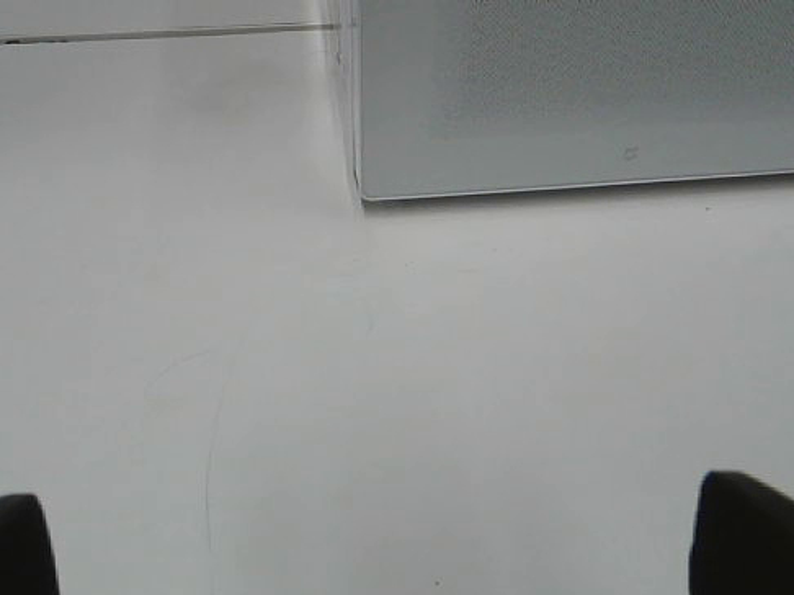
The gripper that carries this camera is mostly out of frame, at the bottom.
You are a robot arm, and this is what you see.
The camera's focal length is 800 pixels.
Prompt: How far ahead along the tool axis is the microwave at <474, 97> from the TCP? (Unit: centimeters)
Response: 39.2

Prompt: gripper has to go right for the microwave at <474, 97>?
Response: Yes.

